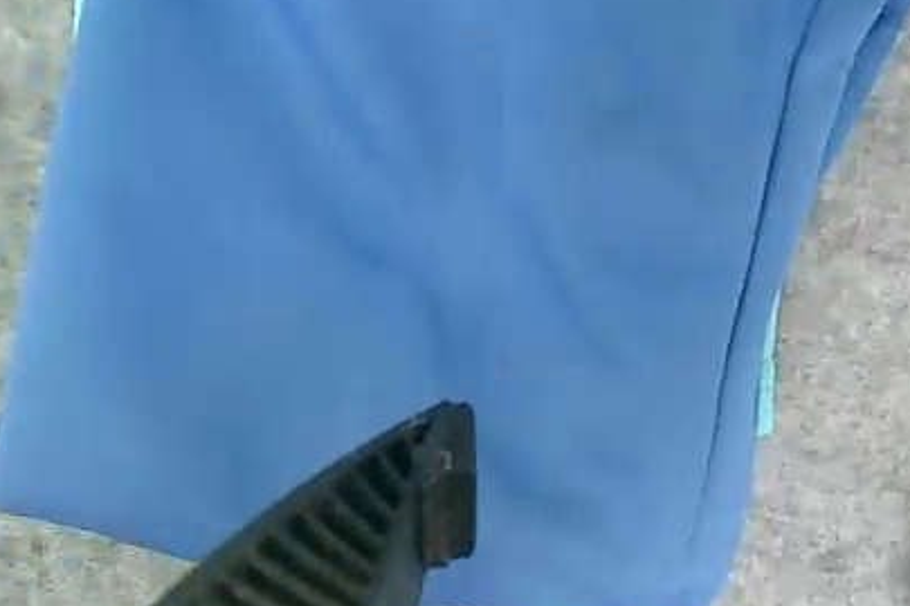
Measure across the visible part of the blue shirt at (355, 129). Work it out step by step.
Actual size: about 13.5 cm
Edges: (69, 85), (810, 199)
Size in pixels = sqrt((810 - 69)^2 + (199 - 85)^2) = 750 px
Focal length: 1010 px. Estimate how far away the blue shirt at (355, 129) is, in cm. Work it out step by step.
Distance = focal length * actual size / size in pixels = 1010 * 13.5 / 750 = 18.2 cm
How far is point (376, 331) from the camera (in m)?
0.188
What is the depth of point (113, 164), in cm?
17.9
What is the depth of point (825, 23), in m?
0.182
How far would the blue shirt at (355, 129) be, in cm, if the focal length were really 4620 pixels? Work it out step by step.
Distance = focal length * actual size / size in pixels = 4620 * 13.5 / 750 = 83.2 cm
